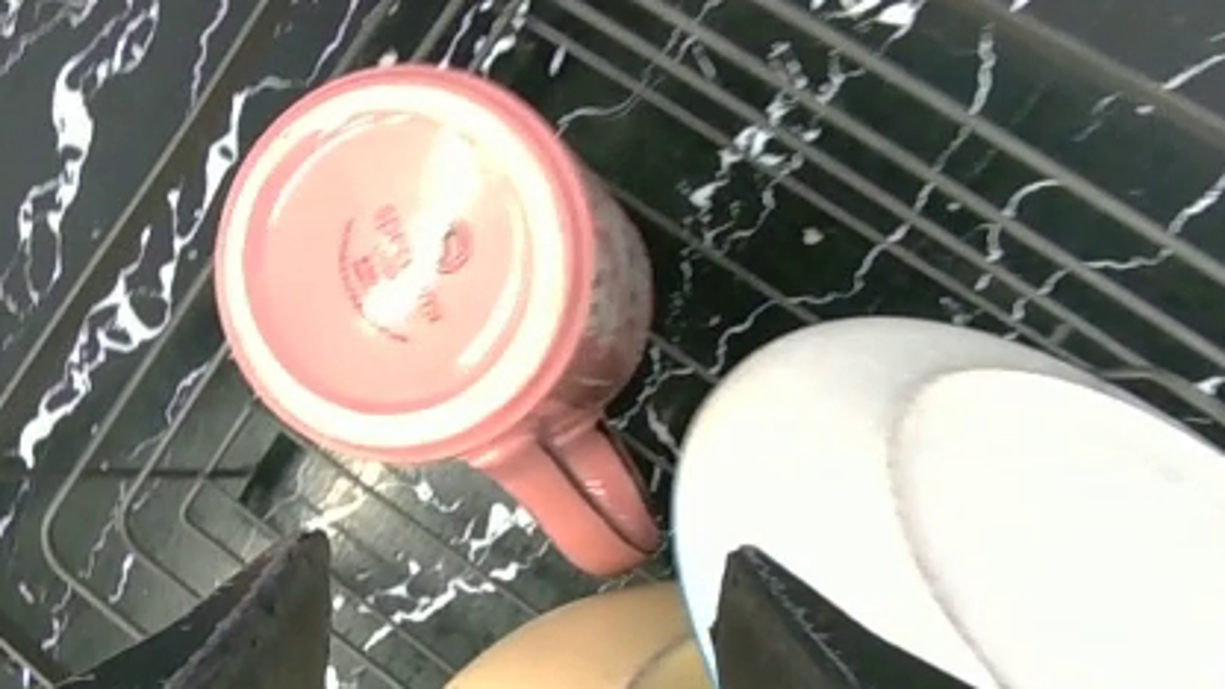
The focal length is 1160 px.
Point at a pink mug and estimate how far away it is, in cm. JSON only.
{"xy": [434, 292], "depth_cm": 24.4}
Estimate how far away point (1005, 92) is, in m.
0.352
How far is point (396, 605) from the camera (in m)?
0.388
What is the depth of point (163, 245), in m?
0.411
